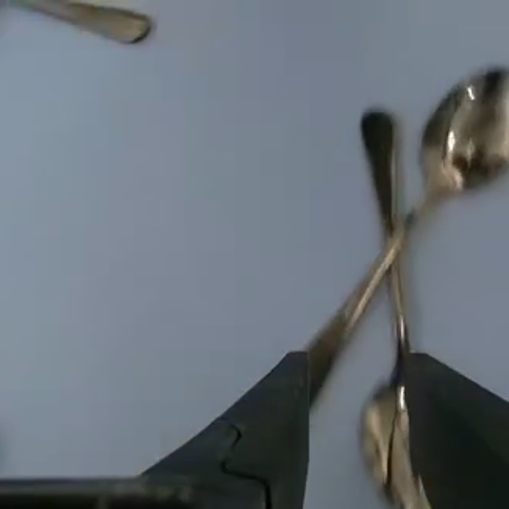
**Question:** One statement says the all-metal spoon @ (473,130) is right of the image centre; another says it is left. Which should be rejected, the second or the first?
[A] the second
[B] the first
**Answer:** [A] the second

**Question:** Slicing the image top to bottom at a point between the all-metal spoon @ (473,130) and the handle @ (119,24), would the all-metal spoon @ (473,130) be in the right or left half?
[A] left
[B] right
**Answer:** [B] right

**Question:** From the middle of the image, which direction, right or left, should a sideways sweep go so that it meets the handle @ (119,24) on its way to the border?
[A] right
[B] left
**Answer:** [B] left

